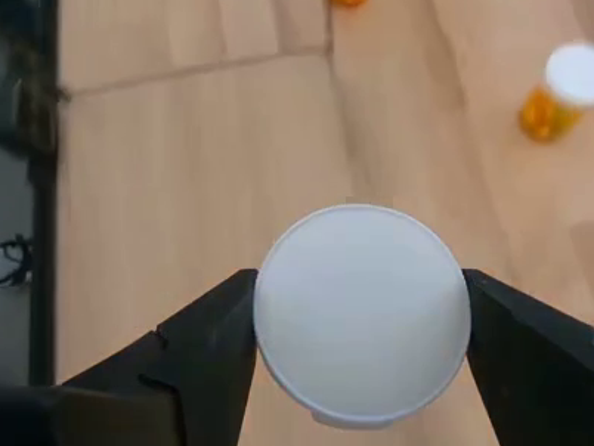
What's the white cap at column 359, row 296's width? Approximately 4.2 cm
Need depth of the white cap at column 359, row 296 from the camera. Approximately 9.4 cm
